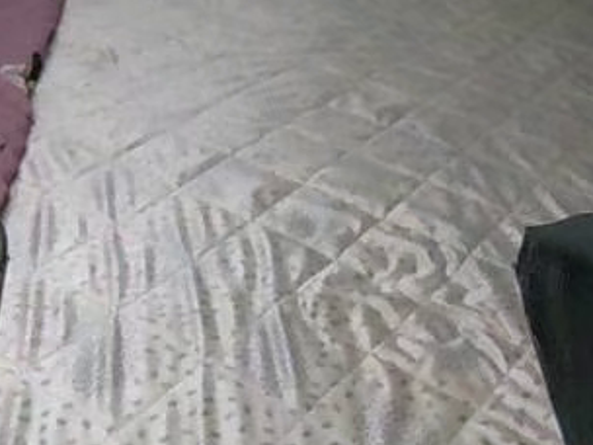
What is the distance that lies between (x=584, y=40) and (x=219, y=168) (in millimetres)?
734

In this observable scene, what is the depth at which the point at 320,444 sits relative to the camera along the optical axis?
58.8 cm

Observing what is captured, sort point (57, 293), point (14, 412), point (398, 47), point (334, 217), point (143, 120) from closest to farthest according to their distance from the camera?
point (14, 412)
point (57, 293)
point (334, 217)
point (143, 120)
point (398, 47)

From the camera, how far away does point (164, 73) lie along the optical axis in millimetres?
1057

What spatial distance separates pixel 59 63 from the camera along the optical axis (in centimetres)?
104.6

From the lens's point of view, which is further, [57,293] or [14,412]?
[57,293]

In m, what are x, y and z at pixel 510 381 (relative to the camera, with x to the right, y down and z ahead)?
(0.168, 0.127, 0.665)

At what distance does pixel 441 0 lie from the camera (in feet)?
4.601

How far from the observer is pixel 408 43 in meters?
1.227

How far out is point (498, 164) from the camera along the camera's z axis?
0.948 m

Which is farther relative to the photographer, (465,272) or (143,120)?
(143,120)

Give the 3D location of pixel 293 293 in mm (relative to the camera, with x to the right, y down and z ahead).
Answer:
(-4, 64, 720)

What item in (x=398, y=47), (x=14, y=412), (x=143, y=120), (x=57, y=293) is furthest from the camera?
(x=398, y=47)

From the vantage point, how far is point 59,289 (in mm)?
686

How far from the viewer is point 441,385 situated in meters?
0.651

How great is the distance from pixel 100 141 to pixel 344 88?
13.69 inches

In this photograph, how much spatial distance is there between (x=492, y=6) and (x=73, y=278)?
98.1 cm

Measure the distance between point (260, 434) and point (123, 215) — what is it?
295 millimetres

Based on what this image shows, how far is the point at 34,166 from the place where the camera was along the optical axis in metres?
0.836

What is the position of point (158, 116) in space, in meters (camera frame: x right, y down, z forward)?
(-0.169, -0.130, 0.959)

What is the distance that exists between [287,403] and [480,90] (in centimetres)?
64.3

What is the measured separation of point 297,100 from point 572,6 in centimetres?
67.1

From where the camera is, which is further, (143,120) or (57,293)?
(143,120)
